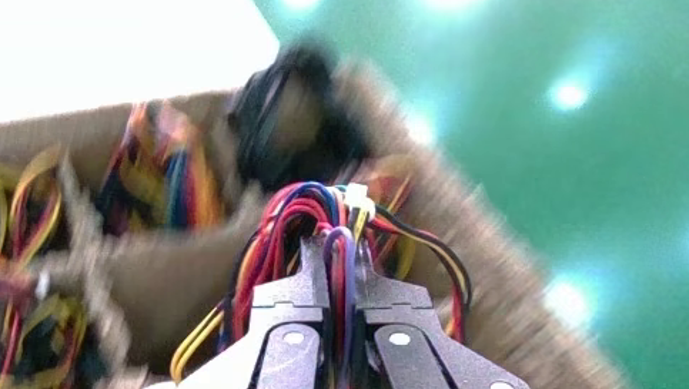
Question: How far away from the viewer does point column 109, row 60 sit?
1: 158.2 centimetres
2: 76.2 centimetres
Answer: 2

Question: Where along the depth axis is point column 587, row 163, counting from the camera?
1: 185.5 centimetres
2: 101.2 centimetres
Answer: 1

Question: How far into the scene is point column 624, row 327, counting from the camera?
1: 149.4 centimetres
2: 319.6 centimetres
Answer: 1

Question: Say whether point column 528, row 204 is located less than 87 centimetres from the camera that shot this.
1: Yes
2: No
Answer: 2

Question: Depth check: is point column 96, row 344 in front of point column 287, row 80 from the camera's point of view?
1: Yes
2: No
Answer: 1

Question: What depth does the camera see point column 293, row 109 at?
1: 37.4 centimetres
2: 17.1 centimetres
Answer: 1

